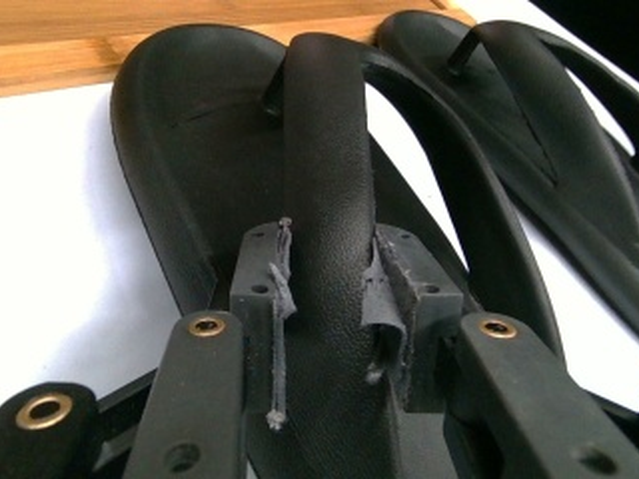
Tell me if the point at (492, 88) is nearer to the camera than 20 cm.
No.
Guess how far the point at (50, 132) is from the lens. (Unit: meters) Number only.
0.172
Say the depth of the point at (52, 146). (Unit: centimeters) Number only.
16.8
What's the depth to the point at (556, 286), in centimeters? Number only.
23.1
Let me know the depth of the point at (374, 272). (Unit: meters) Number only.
0.100
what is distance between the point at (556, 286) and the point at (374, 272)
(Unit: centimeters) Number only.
17.1
